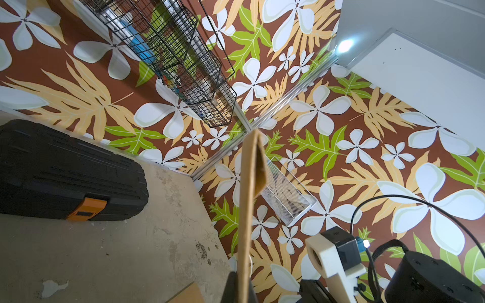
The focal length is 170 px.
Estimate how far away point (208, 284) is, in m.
0.487
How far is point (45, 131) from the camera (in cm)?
29.0
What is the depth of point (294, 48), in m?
0.672
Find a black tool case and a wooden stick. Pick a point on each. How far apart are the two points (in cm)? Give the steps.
Black tool case: at (56, 169), depth ≈ 26.9 cm
Wooden stick: at (255, 137), depth ≈ 7.9 cm
Gap in the image plane ≈ 30.1 cm
Depth gap = 26.9 - 7.9 = 19.0 cm
Distance = √(gap in the image plane² + depth gap²) = √(30.1² + 19.0²) = 35.6 cm
